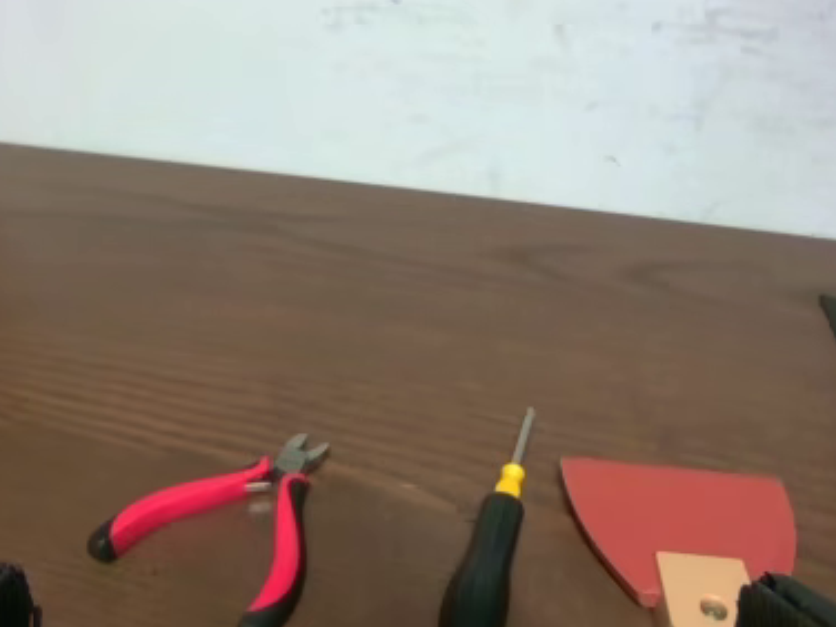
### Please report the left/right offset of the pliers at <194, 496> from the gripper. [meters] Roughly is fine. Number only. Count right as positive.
-0.08

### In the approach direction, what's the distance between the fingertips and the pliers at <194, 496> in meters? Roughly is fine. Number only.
0.18

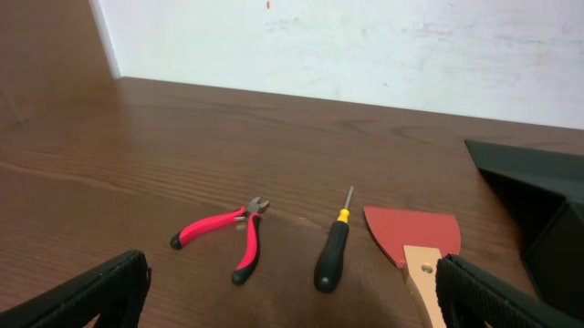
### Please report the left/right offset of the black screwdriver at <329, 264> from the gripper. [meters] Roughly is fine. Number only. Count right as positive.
0.03

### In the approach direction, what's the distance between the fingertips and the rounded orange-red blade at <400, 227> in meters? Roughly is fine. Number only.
0.18

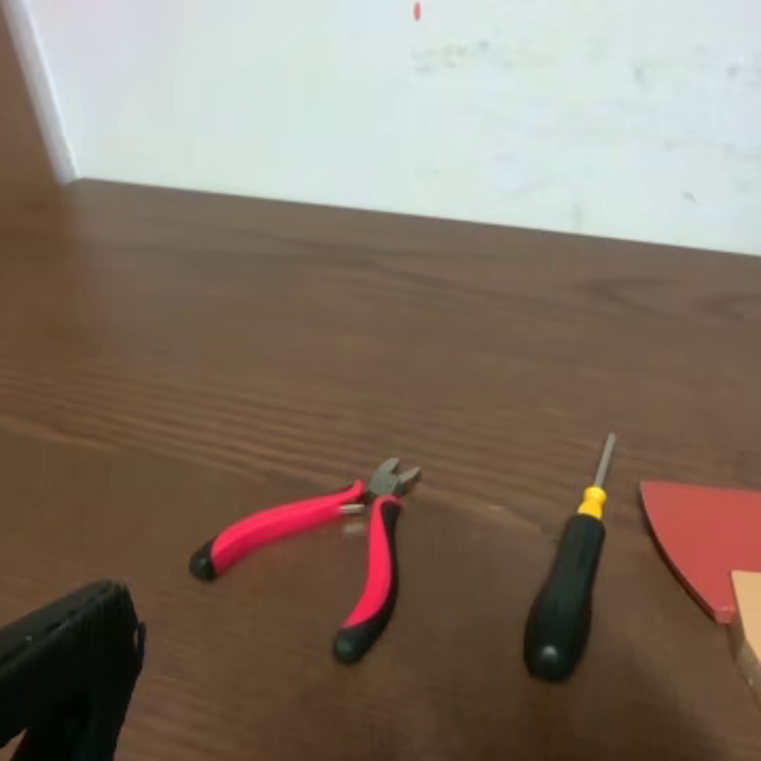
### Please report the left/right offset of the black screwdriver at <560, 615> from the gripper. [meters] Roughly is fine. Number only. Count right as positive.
0.03

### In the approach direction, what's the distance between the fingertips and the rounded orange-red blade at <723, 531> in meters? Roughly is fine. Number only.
0.17

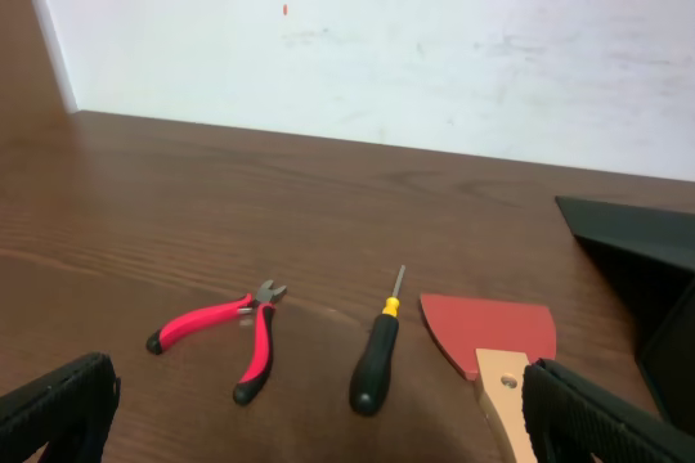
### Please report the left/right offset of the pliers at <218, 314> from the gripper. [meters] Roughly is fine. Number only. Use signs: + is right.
-0.08

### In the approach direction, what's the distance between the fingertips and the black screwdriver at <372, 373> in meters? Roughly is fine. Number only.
0.13

